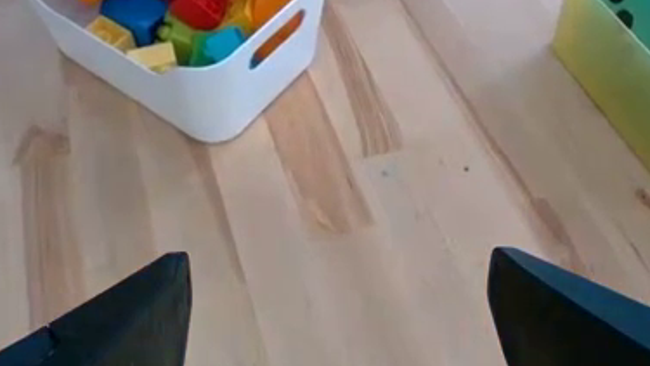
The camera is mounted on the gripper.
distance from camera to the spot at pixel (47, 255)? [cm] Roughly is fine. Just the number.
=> 33
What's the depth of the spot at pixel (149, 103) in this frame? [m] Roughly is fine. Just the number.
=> 0.38
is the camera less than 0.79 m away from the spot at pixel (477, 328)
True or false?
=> True.
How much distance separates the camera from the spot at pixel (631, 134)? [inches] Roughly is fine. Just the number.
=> 15
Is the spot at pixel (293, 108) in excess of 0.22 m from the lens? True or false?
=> True.
